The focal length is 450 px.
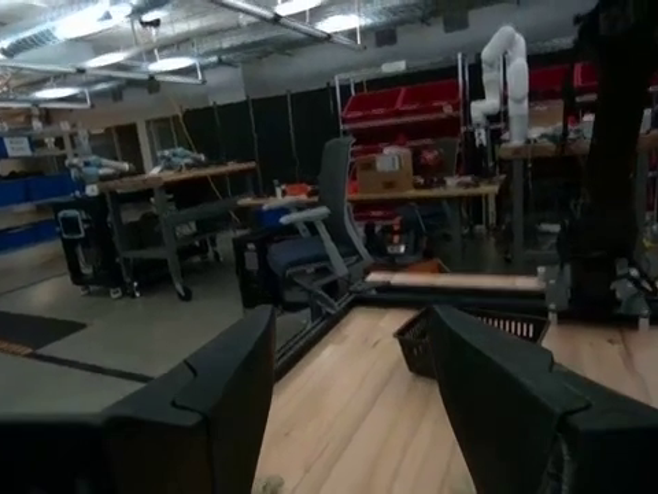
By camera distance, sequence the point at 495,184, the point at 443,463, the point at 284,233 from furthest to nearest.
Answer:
the point at 284,233, the point at 495,184, the point at 443,463

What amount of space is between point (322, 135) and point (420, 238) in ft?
6.621

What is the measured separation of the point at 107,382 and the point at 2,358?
3.205 feet

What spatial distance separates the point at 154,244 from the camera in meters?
3.712

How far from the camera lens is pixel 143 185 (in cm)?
345.8

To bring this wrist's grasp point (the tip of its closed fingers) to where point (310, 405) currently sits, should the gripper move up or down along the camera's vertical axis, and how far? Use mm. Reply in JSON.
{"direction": "down", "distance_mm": 159}

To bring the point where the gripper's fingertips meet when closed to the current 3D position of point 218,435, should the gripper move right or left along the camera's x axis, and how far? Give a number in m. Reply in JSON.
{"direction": "left", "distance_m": 0.024}

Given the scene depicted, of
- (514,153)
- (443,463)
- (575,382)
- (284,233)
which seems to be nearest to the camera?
(575,382)

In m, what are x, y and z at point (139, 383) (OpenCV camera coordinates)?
(-0.982, 0.705, 2.268)

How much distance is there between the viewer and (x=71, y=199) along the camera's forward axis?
143.05 inches

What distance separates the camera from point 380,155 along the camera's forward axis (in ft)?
9.100

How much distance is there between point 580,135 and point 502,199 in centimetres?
66.9

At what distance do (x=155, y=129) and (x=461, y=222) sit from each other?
12.416 feet

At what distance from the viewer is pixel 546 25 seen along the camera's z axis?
4051 mm

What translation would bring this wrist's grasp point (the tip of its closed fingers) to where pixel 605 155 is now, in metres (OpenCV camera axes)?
(0.318, -0.128, 0.417)

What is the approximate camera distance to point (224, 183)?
400.1 centimetres

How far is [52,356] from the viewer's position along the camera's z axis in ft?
8.870

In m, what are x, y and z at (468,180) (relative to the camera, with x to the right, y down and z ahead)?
(0.914, -0.438, 2.933)

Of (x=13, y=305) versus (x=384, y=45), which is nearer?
(x=13, y=305)

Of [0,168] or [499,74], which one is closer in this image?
[499,74]

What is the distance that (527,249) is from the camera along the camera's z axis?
2.893 m

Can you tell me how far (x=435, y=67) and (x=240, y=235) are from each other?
86.55 inches

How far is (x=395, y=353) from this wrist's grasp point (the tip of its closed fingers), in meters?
0.508

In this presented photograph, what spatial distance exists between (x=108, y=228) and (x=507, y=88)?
10.380 feet

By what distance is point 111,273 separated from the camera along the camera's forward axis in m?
3.745

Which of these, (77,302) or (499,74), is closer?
(499,74)

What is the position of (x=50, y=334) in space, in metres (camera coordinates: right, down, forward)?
(-1.968, 0.613, 3.077)
